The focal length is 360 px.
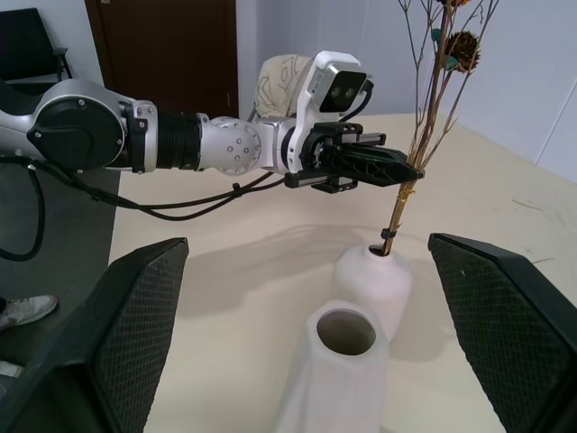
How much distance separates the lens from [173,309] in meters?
0.090

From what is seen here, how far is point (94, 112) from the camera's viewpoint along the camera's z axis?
0.268 metres

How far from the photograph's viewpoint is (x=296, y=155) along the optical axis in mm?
329

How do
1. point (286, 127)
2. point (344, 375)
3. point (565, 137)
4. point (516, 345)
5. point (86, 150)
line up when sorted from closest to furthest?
point (516, 345) → point (344, 375) → point (86, 150) → point (286, 127) → point (565, 137)

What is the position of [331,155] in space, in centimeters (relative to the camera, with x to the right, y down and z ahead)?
(4.3, -5.2, 31.6)

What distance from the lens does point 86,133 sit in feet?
0.886

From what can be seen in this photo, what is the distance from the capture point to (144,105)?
0.303 meters

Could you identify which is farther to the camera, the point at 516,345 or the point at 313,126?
the point at 313,126

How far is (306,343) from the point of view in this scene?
0.619ft

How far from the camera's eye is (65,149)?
27.0 centimetres

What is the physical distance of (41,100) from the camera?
0.267 metres

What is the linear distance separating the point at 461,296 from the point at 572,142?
81.0 cm

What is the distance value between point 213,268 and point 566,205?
608 mm

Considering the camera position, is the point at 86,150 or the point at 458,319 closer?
the point at 458,319

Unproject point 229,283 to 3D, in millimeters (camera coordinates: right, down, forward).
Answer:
(-60, 79, 401)

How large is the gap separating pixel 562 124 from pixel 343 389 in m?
0.781

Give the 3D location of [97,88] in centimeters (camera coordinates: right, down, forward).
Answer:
(-14.6, -9.9, 27.9)

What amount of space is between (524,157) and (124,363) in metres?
0.922

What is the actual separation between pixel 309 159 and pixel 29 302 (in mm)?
1238

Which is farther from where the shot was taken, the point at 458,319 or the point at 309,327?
the point at 309,327

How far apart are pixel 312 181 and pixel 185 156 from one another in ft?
0.390

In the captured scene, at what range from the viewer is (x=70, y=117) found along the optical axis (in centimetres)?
26.3

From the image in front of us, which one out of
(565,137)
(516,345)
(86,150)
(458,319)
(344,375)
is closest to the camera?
(516,345)
